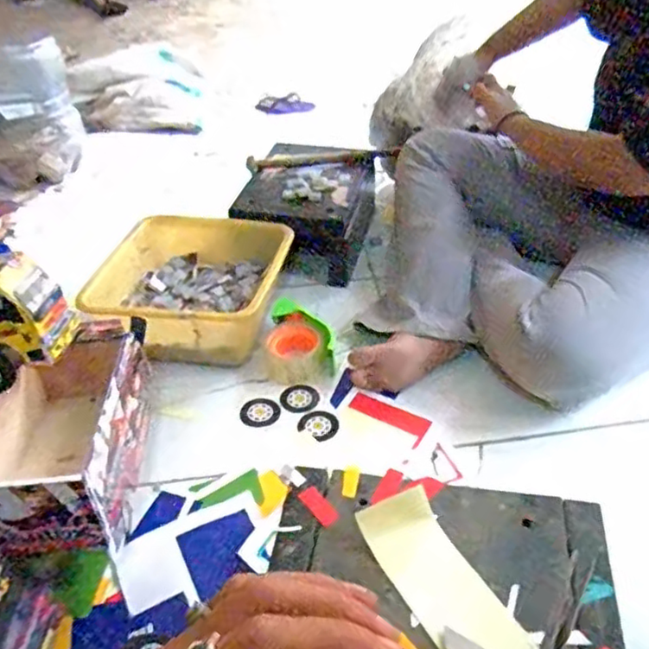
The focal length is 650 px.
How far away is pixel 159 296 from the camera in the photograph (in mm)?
1052

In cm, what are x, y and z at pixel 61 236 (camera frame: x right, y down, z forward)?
(-55.4, -18.6, 139.1)

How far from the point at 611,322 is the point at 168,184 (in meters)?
1.070

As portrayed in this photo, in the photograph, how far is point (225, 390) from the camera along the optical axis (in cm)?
97.5

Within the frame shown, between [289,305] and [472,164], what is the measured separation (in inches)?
15.36

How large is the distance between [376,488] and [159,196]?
1.157m

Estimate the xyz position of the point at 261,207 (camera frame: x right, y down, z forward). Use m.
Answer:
(-0.106, -0.197, 1.108)

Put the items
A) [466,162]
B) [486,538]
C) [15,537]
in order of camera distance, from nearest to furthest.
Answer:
[486,538], [15,537], [466,162]

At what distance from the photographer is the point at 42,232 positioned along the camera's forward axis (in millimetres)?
1351

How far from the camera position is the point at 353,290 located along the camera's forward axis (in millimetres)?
1134

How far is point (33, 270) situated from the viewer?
2.419 feet

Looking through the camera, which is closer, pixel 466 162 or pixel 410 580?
pixel 410 580

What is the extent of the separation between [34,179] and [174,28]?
133.1 cm

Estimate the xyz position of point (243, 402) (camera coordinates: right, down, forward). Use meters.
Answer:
(-0.118, 0.113, 0.950)

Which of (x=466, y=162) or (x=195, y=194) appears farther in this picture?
(x=195, y=194)

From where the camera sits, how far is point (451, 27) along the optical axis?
1.128 m

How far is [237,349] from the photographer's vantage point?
98.9 cm

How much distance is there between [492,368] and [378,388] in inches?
6.54

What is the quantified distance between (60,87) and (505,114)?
3.112 feet

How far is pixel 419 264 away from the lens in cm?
105.6

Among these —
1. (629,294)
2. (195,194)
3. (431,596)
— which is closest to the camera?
(431,596)

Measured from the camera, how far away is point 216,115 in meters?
1.704

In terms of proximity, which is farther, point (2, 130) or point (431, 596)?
point (2, 130)
